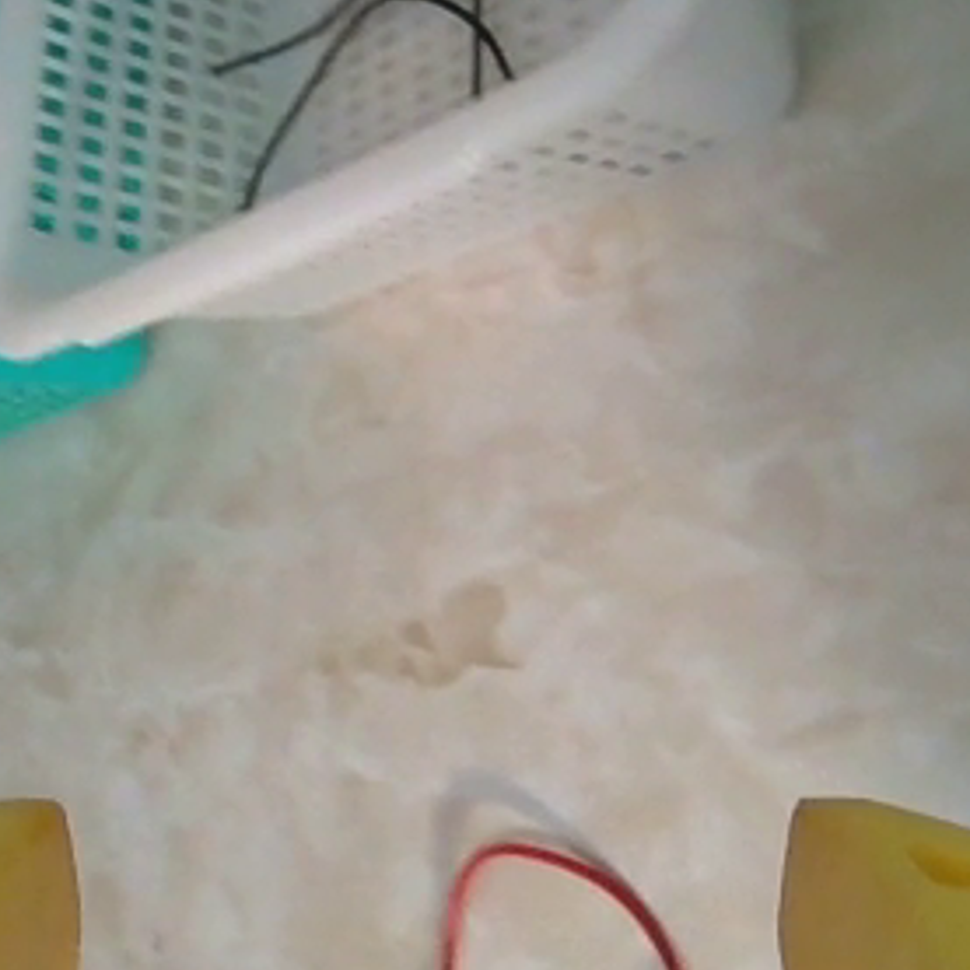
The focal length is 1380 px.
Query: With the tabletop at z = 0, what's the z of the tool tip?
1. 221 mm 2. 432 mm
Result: 1
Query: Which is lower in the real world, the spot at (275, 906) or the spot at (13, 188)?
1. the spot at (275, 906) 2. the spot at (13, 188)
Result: 1
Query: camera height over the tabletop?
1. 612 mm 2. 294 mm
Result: 2
